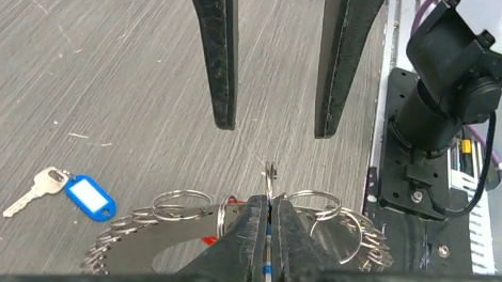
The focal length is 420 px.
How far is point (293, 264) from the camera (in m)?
0.085
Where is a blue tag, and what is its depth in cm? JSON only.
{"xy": [91, 198], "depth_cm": 33.6}
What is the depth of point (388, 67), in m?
0.524
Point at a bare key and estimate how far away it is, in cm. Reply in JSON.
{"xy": [50, 182], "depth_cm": 33.9}
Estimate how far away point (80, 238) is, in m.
0.320
